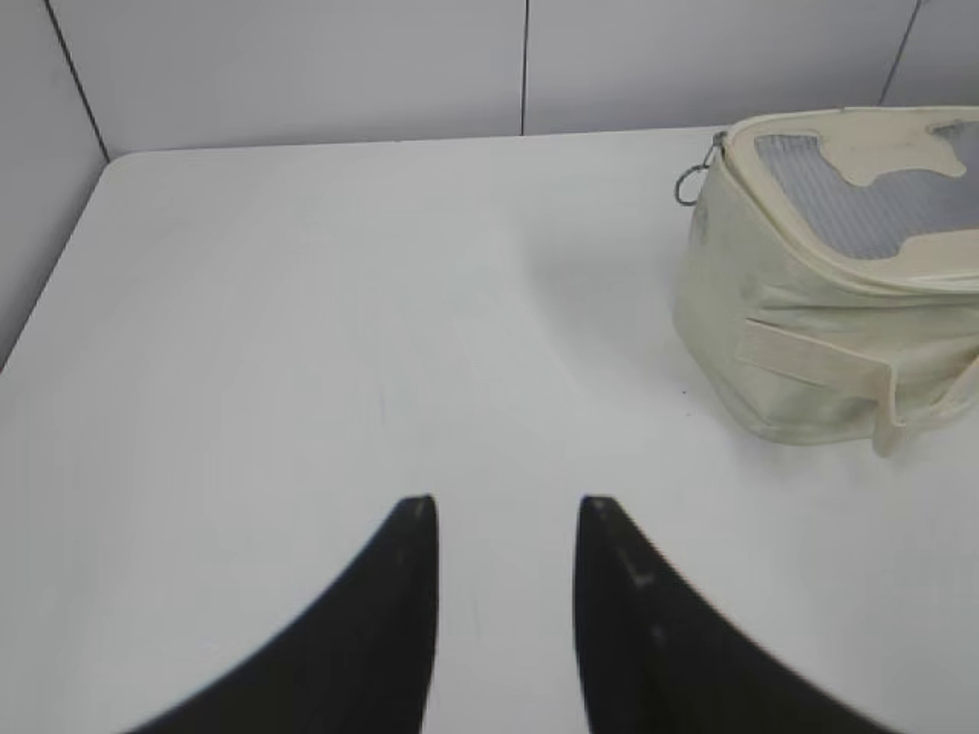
Prompt: Need the left-right offset of the bag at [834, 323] wrt the fingertips.
Response: 14.9 centimetres to the right

Prompt: How far forward along the gripper's pointing direction does the bag sit relative to the gripper's fingertips?
Response: 21.9 centimetres

